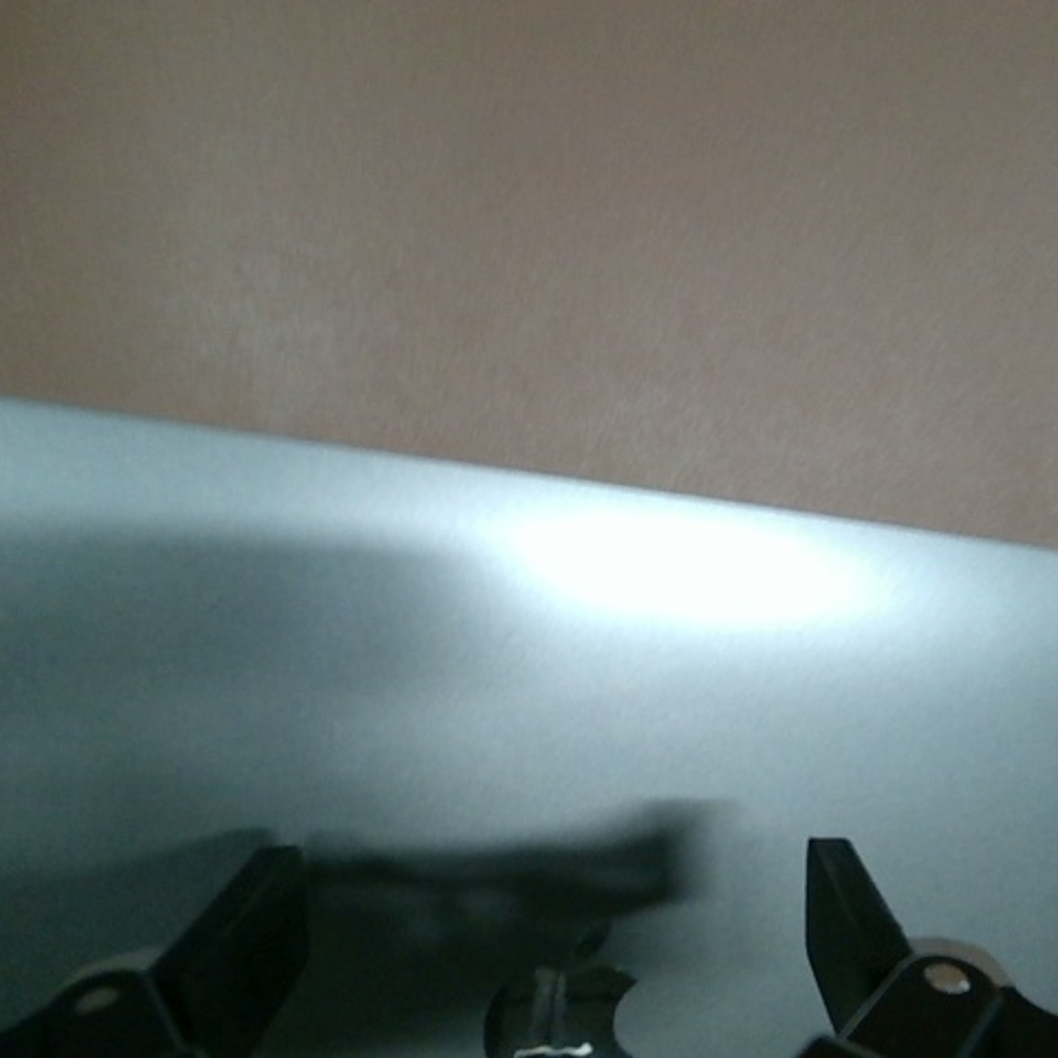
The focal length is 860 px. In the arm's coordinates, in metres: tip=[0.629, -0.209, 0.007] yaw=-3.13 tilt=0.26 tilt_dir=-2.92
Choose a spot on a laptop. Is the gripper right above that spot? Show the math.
Laptop: pixel (554, 710)
Going straight down, the gripper lands at: (552, 847)
Error right in the picture: about 0.001 m
Error up in the picture: about 0.027 m
Picture right, in the arm's axes = (cos(yaw), sin(yaw)) = (cos(-3.13), sin(-3.13)) = (-1.000, -0.012)
Picture up, in the arm's axes = (-sin(yaw), cos(yaw)) = (0.012, -1.000)
Move = error right * picture right + error up * picture up = 0.001 * (-1.000, -0.012) + 0.027 * (0.012, -1.000) = (-0.001, -0.027) m
New position = tip + move = (0.629, -0.209) + (-0.001, -0.027) = (0.628, -0.236) m
Length of the move = sqrt((-0.001)^2 + (-0.027)^2) = 0.027 m
Lined up (within 0.02 m)? 0.027 >= 0.02, so no
